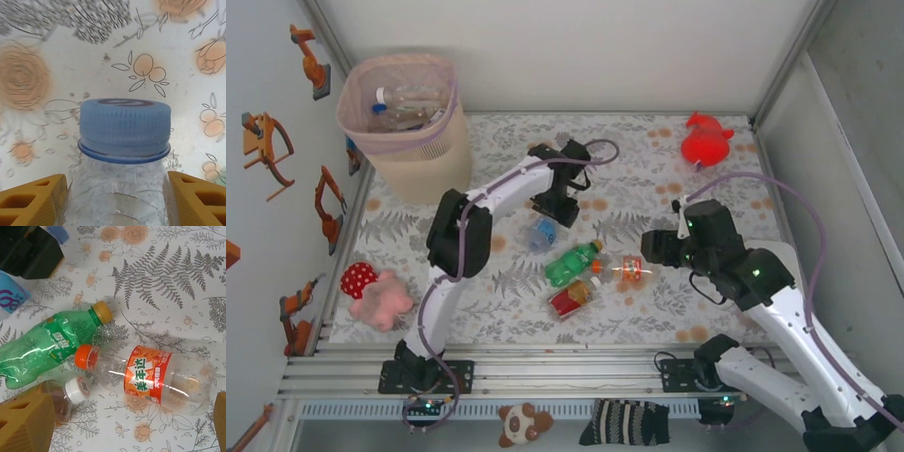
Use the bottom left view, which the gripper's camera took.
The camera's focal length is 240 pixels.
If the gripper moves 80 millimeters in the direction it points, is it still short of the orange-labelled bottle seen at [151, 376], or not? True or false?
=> True
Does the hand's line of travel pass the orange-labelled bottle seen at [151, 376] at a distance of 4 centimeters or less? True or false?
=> False
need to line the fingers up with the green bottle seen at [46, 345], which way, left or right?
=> left
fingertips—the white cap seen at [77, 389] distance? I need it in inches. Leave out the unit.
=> 8.1
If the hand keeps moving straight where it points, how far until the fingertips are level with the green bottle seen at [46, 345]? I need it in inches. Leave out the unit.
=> 7.0
